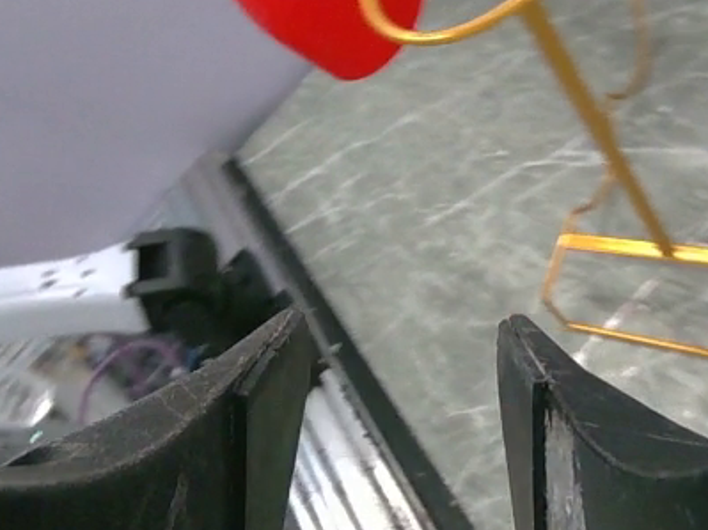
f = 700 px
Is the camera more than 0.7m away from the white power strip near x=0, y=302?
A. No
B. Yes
A
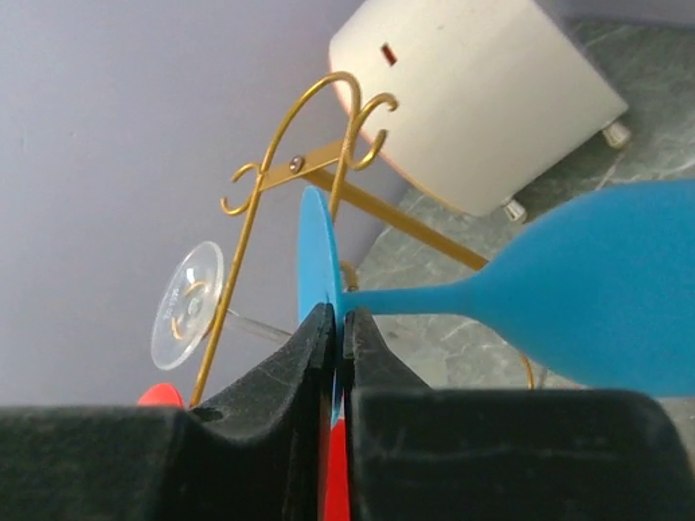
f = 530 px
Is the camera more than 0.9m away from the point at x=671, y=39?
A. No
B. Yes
A
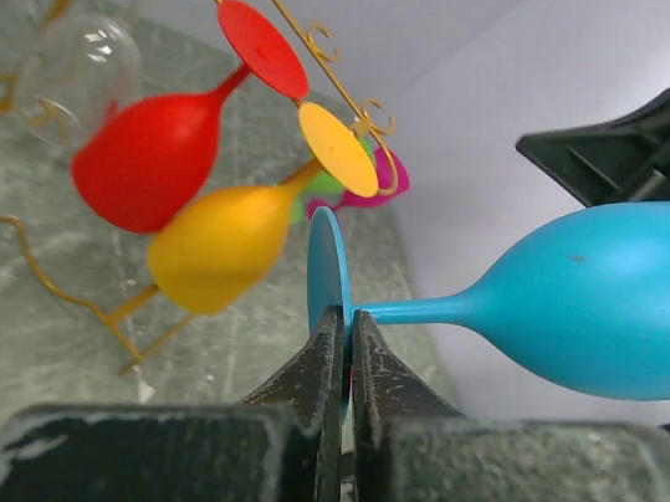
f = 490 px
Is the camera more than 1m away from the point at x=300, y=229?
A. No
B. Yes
A
